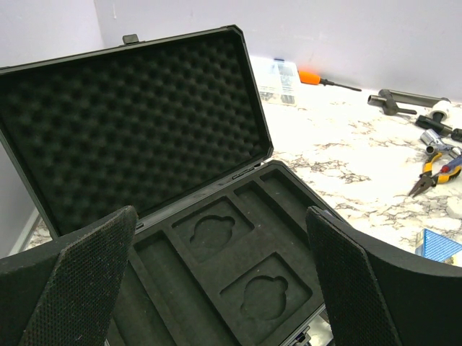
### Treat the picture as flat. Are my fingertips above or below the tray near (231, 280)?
above

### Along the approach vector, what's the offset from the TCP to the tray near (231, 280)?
3.7 centimetres

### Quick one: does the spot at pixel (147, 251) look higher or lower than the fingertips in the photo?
lower

